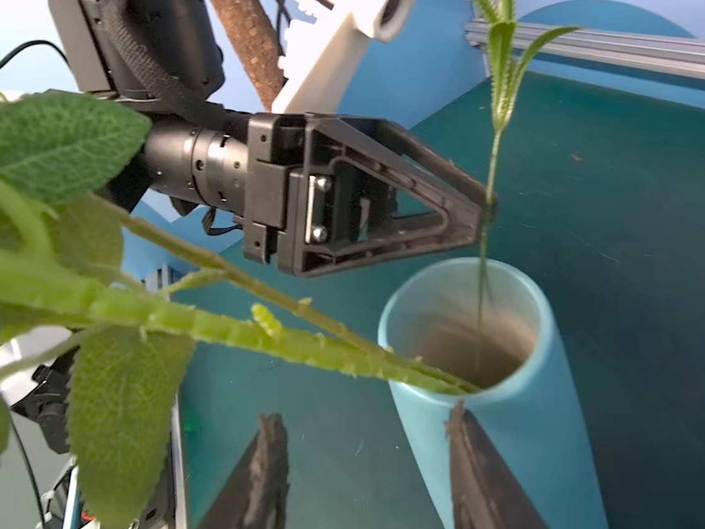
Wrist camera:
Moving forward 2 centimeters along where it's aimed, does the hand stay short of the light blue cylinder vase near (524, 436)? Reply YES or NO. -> YES.
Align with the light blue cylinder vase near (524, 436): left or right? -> The light blue cylinder vase near (524, 436)? right.
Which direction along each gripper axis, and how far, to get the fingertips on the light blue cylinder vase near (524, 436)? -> Move 6.3 centimeters right, 5.8 centimeters down and 4.6 centimeters forward.
